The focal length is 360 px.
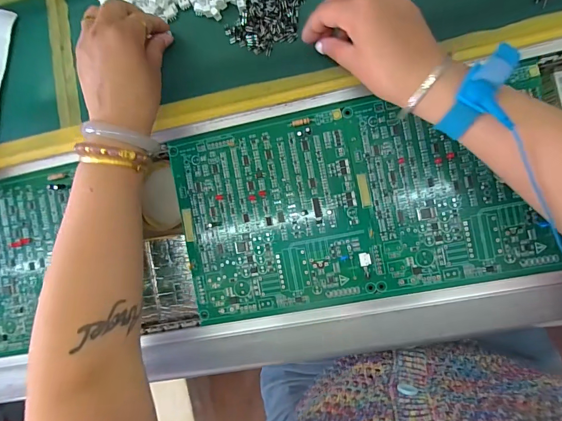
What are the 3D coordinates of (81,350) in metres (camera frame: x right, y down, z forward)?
(-0.147, 0.104, 0.276)

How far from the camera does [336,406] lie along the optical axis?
29.7 cm

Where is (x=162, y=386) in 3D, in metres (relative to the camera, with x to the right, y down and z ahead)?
(-0.185, 0.275, 0.576)

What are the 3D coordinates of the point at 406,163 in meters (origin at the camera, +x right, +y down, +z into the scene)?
(0.119, -0.044, 0.334)

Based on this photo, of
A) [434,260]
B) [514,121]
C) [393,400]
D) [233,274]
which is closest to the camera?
[514,121]

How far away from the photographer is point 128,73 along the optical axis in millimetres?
297

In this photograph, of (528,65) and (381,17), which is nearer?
(381,17)

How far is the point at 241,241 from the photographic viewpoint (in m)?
0.363

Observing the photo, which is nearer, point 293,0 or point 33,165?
point 293,0

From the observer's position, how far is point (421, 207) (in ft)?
1.093

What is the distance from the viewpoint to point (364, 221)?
1.122 ft

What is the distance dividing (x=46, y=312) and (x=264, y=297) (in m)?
0.179

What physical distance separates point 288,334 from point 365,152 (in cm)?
20.1

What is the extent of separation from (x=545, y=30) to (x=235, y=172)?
0.309 metres

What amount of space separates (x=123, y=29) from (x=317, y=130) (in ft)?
0.594

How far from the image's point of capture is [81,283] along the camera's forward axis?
0.284 meters

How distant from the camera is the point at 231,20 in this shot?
0.355 m

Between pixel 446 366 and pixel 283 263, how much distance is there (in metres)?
0.183

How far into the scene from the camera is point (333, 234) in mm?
348

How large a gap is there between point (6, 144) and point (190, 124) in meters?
0.191

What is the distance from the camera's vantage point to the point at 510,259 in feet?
1.049

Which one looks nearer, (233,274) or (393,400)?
(393,400)

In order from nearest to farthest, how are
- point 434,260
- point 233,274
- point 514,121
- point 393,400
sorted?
point 514,121
point 393,400
point 434,260
point 233,274
